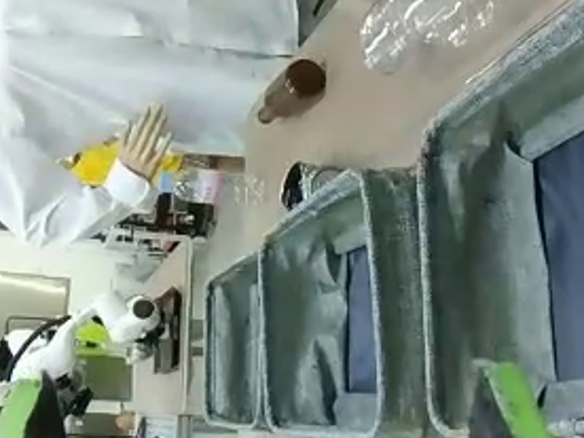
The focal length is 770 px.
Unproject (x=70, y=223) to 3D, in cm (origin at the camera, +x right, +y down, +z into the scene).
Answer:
(-39.9, 0.9, 134.5)

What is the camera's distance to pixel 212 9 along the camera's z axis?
4.511ft

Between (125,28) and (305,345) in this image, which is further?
(125,28)

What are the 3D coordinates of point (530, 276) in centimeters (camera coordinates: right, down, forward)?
(16.8, 4.1, 52.2)

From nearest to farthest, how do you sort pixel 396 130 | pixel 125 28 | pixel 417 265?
1. pixel 417 265
2. pixel 396 130
3. pixel 125 28

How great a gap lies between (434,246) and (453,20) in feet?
0.816

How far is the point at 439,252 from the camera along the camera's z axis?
533 mm

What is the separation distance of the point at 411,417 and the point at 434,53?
1.134ft

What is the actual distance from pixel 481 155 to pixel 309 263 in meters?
0.353

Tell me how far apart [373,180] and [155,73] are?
2.623 feet

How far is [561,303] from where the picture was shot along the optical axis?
49.1 cm

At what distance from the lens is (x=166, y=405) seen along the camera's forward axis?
2.457 meters

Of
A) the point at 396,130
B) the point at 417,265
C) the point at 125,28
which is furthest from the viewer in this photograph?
the point at 125,28

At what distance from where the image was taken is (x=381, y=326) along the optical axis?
0.572m

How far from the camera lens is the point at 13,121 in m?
1.284

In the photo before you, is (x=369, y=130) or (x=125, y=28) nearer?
(x=369, y=130)

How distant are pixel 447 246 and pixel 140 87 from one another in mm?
892

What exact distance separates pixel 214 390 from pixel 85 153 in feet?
1.750

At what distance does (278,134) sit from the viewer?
118.7 cm

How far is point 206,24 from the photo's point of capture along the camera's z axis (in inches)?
53.72

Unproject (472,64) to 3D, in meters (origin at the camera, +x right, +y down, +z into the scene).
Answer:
(0.157, -0.132, 0.640)

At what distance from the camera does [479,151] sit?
1.775ft
